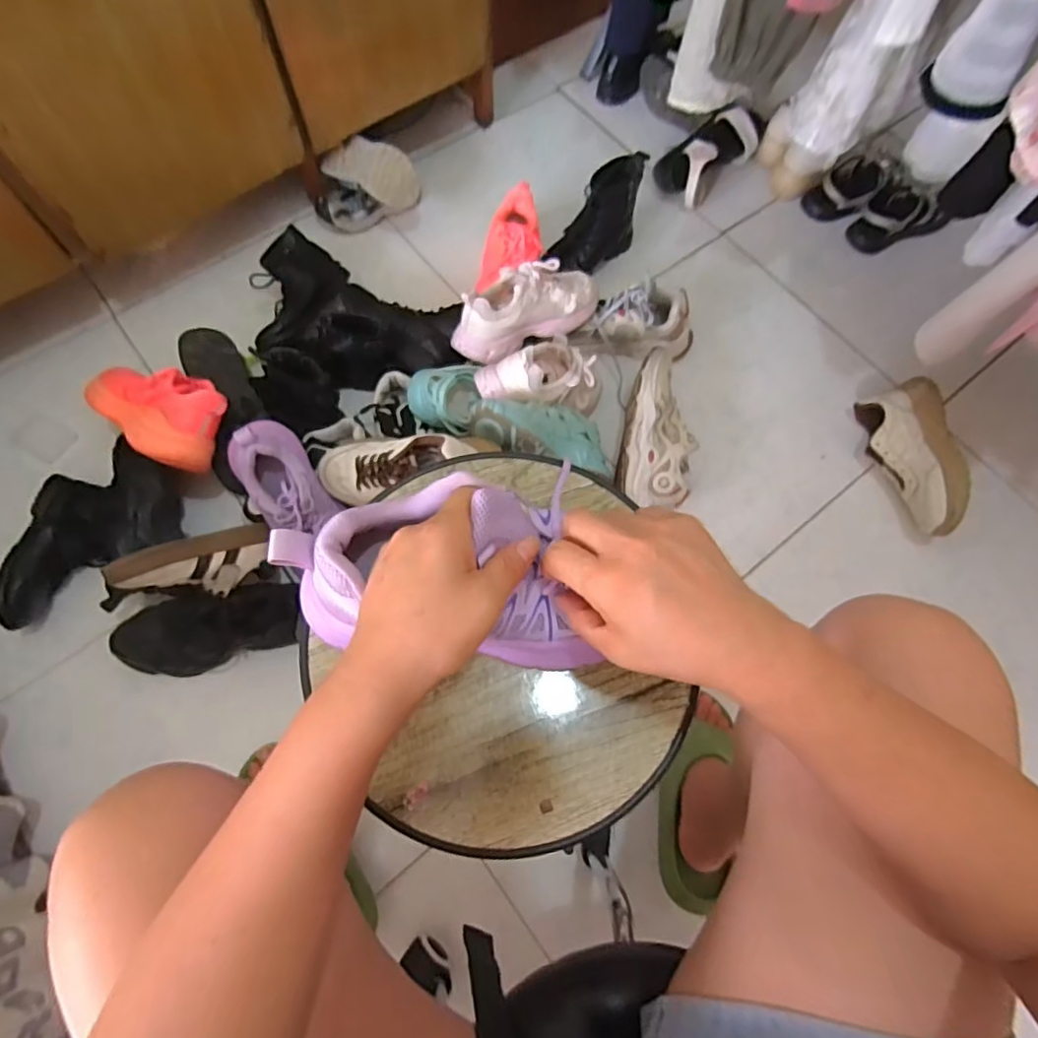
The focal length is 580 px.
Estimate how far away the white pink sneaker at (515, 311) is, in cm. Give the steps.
Edges: (450, 343), (596, 288)
Actual size across the view ≈ 23.1 cm
Size in the image = √((596 − 450)² + (343 − 288)²) = 156 px
Distance = focal length × actual size / size in the image = 580 × 23.1 / 156 = 85.9 cm
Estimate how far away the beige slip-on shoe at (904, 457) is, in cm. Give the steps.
Edges: (891, 390), (946, 535)
Actual size across the view ≈ 23.8 cm
Size in the image = √((946 − 891)² + (535 − 390)²) = 155 px
Distance = focal length × actual size / size in the image = 580 × 23.8 / 155 = 89.1 cm
